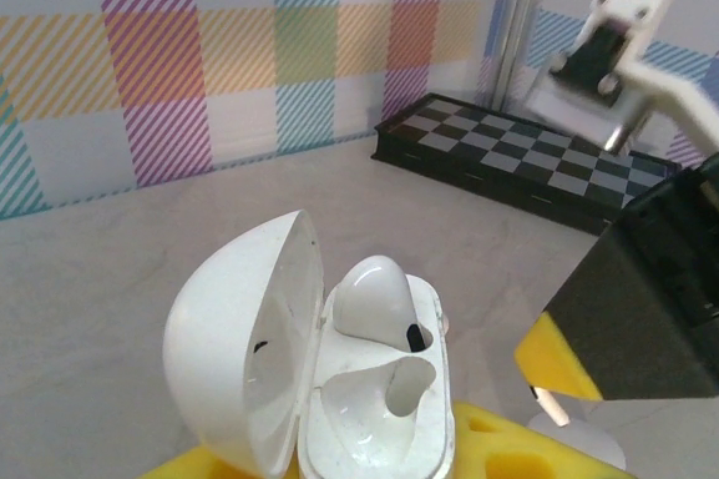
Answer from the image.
After spinning the image half a turn, is the lid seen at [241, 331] on the right-hand side?

yes

In an unaltered print of this photo, which half, right or left, should you tell a friend to check for the lid?

left

